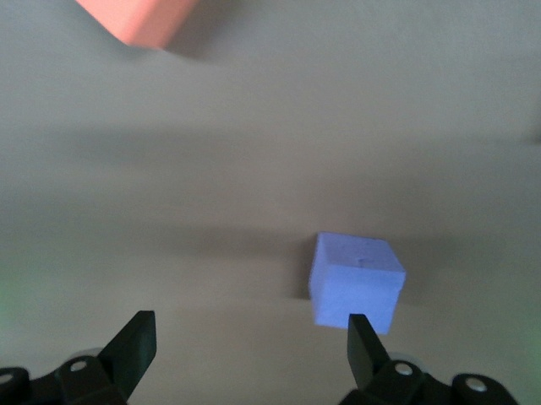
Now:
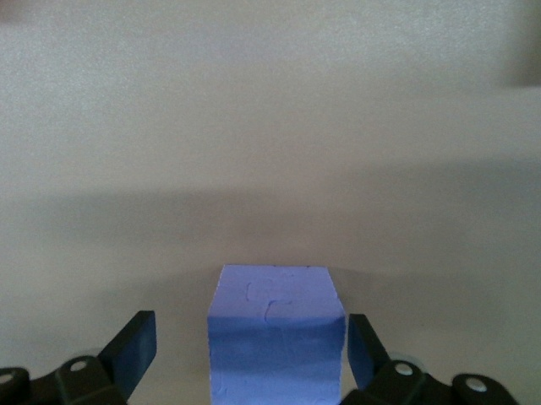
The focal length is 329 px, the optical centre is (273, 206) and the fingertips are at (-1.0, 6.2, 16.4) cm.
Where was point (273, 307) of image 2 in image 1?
[362, 263]
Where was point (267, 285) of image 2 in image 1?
[356, 250]
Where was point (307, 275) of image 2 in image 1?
[375, 244]
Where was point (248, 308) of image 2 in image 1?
[347, 261]
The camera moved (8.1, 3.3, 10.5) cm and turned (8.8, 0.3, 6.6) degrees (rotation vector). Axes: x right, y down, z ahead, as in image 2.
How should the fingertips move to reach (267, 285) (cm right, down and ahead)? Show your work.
Match in image 1: (356, 250)
Lens distortion: small
Corrected for the turn = (356, 250) rotated by (-8.8, -0.3, -6.6) degrees = (364, 293)
Disparity in x = 364 - 267 = 97 px
Pixels from centre = 364 - 273 = 91 px
Depth = (focal length * move right - pixels from centre * move ahead) / disparity = (329 * 8.1 - 91 * 10.5) / 97 = (2664.9 - 955.5) / 97 = 1709.4 / 97 = 17.6 cm
Right of the camera = (x - centre x) * depth / focal length = (267 - 273) * 17.6 / 329 = -0.3 cm
Down from the camera = (y - centre y) * depth / focal length = (285 - 206) * 17.6 / 329 = 4.2 cm
Offset = (right, down, depth) - fingertips = (-0.3, 4.2, 17.6) - (-1.0, 6.2, 16.4) = (0.7, -2.0, 1.2) cm
Between the fingers? no
